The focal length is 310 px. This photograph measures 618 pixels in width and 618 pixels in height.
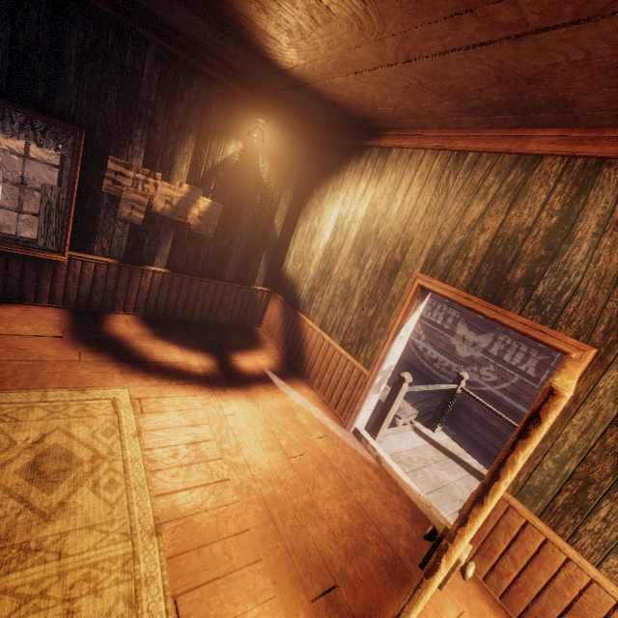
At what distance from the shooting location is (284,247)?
20.0 ft

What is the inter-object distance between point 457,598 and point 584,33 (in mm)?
4128

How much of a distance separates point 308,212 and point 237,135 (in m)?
1.72

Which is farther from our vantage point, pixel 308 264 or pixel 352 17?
pixel 308 264

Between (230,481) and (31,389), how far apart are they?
2.16 metres

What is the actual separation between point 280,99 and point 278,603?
5.93 m

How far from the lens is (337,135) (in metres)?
5.26

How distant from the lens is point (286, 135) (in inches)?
205

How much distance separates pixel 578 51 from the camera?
1.88 meters

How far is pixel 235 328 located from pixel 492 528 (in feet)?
15.7

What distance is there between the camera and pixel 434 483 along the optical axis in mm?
4117

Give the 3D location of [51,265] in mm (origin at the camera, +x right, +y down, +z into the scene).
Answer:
(-3549, -606, 4262)

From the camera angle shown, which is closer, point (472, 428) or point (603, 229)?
point (603, 229)

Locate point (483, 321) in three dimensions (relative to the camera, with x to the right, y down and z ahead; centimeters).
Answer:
(484, 34, 858)

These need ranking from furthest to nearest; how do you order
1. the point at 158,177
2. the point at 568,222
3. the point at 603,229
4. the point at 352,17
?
the point at 158,177
the point at 568,222
the point at 603,229
the point at 352,17

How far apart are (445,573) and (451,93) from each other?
3.61 meters

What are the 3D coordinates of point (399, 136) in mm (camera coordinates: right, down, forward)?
(1227, -2342, 4199)

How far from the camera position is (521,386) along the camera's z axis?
769 centimetres

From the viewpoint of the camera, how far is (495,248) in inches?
123

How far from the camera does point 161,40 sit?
3838 mm

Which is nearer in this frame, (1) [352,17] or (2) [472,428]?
(1) [352,17]

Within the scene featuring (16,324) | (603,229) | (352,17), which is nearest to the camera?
(352,17)

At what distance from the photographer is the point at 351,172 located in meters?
4.97
